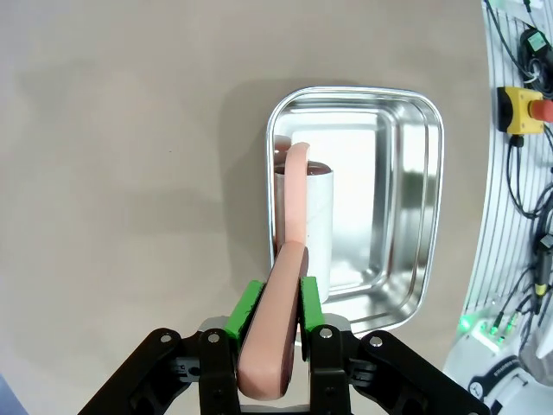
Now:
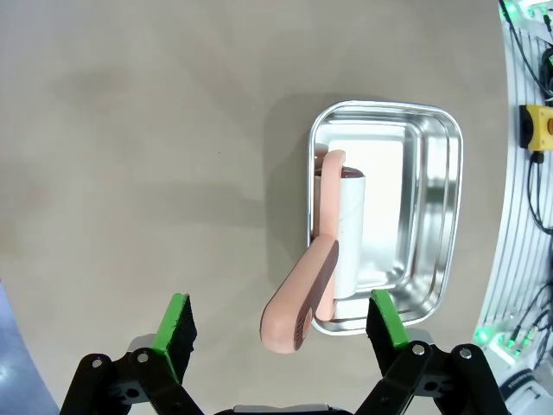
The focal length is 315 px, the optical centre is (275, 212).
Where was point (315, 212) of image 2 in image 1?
[278, 215]
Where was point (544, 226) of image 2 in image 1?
[525, 210]
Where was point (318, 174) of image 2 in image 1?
[280, 171]
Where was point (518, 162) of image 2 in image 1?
[496, 146]
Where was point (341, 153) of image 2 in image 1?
[306, 146]
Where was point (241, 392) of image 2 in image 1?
hidden
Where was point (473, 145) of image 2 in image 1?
[452, 132]
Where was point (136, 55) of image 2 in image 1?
[77, 49]
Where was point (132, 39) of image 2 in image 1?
[73, 32]
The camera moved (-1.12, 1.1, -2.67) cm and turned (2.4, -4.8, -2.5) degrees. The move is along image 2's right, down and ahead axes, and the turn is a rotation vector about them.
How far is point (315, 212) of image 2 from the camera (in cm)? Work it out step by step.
Match in image 1: (278, 215)
Lens distortion: small
Corrected for the turn = (278, 215) rotated by (-2.4, 4.8, 2.5) degrees = (304, 229)
Disparity in y = 229 − 212 = 17 px
Pixels from centre = 229 − 212 = 17 px
Depth = (focal length × move down − pixels from centre × move ahead) / disparity = (315 × 1.1 − 17 × (-2.67)) / 17 = (346.5 − (-45.39)) / 17 = 391.89 / 17 = 23.1 cm
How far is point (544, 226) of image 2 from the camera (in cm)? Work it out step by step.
Match in image 1: (525, 210)
Lens distortion: too large to triangulate
Estimated depth ≈ 47.7 cm
